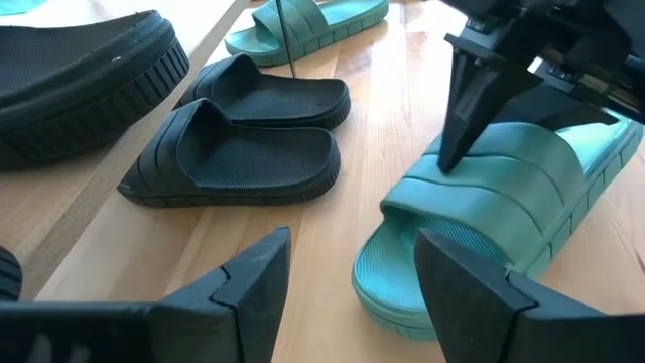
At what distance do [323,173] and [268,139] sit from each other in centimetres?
7.2

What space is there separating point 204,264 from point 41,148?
0.545 ft

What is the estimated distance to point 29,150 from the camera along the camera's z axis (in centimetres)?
11.2

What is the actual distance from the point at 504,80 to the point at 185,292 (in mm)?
171

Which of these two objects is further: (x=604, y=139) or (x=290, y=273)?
(x=604, y=139)

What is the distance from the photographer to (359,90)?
401 millimetres

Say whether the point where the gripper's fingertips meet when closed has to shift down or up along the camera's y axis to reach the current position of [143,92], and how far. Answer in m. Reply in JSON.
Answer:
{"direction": "up", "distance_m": 0.055}

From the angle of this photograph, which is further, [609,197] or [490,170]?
[609,197]

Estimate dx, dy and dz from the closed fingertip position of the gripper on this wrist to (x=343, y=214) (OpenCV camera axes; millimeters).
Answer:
(5, 6, 168)

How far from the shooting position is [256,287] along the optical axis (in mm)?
67

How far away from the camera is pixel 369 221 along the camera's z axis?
0.884ft

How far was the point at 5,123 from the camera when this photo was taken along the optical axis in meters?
0.103

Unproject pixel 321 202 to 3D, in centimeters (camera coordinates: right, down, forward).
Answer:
(-0.3, 1.5, 28.9)

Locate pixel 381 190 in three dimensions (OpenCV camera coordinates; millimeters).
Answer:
(50, 4, 289)

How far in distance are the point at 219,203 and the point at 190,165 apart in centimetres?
4.1

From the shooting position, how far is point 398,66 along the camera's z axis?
0.428 metres

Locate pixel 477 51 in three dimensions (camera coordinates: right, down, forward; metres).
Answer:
(0.076, -0.066, 0.161)

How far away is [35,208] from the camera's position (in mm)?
115

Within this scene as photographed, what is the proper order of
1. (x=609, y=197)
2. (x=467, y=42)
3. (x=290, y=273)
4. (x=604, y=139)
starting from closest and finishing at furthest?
(x=290, y=273)
(x=467, y=42)
(x=604, y=139)
(x=609, y=197)

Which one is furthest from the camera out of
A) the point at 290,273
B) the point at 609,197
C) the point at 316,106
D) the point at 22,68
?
the point at 316,106

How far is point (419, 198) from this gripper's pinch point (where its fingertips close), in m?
0.098

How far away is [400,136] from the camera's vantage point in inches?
13.15

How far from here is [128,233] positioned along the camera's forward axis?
0.959 ft

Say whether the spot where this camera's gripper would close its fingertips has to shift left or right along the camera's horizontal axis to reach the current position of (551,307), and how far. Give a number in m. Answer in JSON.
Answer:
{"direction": "right", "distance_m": 0.029}

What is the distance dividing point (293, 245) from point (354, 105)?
1.036ft

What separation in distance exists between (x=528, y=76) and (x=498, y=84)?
0.014 meters
